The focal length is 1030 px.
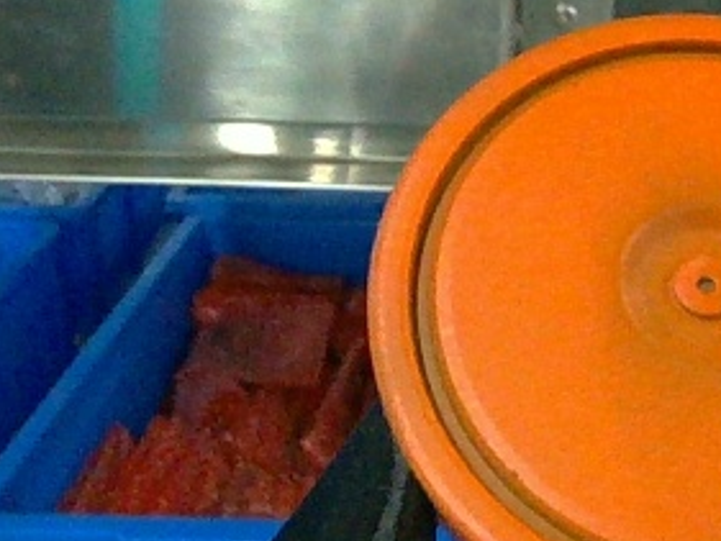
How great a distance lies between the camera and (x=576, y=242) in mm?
65

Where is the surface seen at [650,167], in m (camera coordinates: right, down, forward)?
(0.019, -0.007, 0.065)

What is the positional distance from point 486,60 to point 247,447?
1.848 ft

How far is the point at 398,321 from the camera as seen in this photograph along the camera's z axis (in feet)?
0.216

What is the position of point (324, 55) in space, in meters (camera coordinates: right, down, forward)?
(-0.014, -0.087, 0.417)

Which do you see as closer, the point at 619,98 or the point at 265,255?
the point at 619,98

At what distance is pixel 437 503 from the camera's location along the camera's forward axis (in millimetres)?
65

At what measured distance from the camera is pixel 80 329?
119.8 centimetres

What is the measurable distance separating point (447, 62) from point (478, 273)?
1.182 ft

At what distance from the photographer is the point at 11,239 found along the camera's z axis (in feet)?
3.785

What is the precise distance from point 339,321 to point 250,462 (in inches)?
7.59

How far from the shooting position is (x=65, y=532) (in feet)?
2.392

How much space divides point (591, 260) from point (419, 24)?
14.00 inches

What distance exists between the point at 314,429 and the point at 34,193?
49.5 centimetres

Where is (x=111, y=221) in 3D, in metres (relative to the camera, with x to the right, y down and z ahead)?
(-0.282, -0.059, 1.249)

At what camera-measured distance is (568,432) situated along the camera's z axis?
63 mm

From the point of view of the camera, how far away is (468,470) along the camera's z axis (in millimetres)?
64

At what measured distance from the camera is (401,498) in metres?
0.070

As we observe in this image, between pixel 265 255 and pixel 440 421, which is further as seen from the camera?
pixel 265 255
